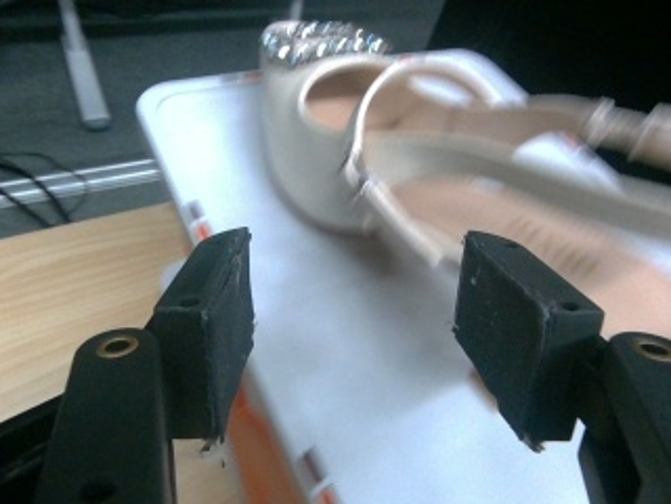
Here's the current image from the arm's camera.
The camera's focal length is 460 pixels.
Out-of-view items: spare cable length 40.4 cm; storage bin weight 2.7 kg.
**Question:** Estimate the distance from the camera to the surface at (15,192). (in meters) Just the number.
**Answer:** 1.077

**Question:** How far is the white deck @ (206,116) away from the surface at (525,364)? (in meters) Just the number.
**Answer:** 0.198

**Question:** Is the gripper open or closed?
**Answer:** The gripper is open.

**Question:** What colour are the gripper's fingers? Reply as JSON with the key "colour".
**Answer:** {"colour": "black"}

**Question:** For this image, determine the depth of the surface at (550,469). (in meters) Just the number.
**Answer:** 0.159

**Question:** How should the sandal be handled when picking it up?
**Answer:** Grip it gently by a sturdy part and avoid pulling on the thin straps or scraping the shiny decoration.

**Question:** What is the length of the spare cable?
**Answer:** 40.4 cm

